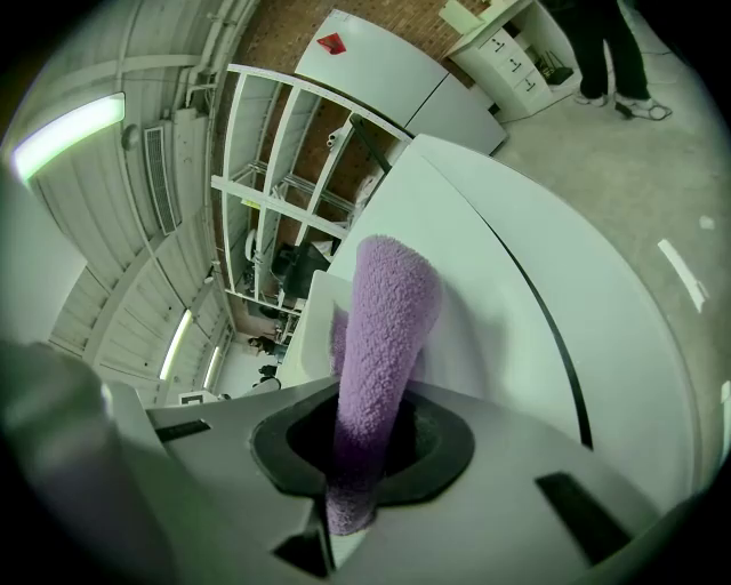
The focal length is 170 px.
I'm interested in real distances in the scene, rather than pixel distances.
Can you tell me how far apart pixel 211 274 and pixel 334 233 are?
8.006ft

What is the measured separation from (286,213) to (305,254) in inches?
19.08

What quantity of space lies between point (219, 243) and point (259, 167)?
1855 mm

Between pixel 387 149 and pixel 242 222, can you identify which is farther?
pixel 242 222

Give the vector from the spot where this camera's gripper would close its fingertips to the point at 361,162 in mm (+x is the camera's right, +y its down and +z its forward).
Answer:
(-51, -1520, 1514)

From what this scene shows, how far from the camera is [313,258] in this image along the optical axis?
145.9 centimetres

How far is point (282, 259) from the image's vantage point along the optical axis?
1248mm

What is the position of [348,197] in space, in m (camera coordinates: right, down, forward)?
(-0.220, -1.223, 1.950)

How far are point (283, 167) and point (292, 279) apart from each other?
114.9 cm

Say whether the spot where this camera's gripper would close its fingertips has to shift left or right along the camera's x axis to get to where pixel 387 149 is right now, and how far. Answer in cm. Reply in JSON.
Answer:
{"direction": "right", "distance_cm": 22.4}

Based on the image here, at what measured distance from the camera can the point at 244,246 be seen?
237.7 cm

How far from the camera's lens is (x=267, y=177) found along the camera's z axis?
1.143 meters

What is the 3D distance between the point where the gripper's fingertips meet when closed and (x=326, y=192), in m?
2.220

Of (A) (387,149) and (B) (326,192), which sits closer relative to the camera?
(A) (387,149)

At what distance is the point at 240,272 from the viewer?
2.557 meters

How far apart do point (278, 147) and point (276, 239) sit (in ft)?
5.572

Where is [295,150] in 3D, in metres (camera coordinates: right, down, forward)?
(-0.742, -1.518, 1.402)

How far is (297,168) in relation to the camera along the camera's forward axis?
5.392 ft

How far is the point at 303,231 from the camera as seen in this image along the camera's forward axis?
1616 millimetres

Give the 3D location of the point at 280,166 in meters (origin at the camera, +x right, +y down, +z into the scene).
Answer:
(-0.775, -1.169, 1.240)

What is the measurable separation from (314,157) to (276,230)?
3.921ft

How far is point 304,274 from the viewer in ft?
4.508

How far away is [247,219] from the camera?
2079mm
